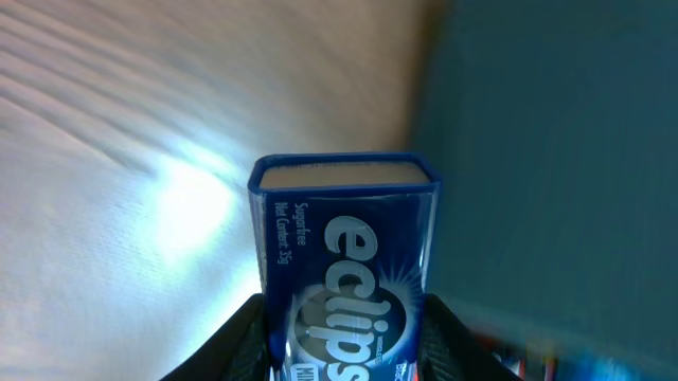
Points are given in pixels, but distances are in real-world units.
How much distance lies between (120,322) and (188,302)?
56 millimetres

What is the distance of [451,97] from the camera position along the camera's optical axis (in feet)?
0.510

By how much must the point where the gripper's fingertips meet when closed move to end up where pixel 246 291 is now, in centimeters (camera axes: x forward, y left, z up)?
(14.7, 6.7, -3.7)

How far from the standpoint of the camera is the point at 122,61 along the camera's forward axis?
0.189 meters

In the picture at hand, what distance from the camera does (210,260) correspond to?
233mm

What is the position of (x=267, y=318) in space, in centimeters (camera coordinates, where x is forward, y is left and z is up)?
(8.0, 1.7, -2.9)

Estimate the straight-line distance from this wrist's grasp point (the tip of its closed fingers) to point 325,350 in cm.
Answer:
1.6

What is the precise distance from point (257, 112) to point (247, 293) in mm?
127

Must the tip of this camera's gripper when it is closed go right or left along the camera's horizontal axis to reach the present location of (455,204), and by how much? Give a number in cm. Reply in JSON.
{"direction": "right", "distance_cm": 5.0}

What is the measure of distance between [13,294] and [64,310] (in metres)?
0.034

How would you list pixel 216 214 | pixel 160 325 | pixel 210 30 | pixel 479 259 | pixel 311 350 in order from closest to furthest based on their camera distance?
pixel 311 350
pixel 479 259
pixel 210 30
pixel 216 214
pixel 160 325

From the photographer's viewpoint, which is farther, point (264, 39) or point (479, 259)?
point (264, 39)

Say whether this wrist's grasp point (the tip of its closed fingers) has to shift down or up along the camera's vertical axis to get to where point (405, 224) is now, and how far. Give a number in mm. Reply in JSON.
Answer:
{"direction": "up", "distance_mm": 27}

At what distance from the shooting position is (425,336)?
0.082 metres

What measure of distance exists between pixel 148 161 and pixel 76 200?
57mm

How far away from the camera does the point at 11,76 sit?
191mm

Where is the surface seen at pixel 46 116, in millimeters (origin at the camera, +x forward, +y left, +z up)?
(198, 173, 43)

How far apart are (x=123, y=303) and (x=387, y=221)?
253mm

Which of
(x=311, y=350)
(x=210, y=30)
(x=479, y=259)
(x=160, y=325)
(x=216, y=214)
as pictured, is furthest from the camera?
(x=160, y=325)

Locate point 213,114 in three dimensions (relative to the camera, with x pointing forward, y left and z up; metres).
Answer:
(0.199, 0.075, 0.044)

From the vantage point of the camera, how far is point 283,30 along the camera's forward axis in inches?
7.24

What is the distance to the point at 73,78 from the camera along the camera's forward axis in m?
0.191

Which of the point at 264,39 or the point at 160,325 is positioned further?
the point at 160,325

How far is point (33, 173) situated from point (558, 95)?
0.301 metres

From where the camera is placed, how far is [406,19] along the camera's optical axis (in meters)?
0.183

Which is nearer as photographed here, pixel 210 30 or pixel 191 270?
pixel 210 30

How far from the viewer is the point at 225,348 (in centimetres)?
6.4
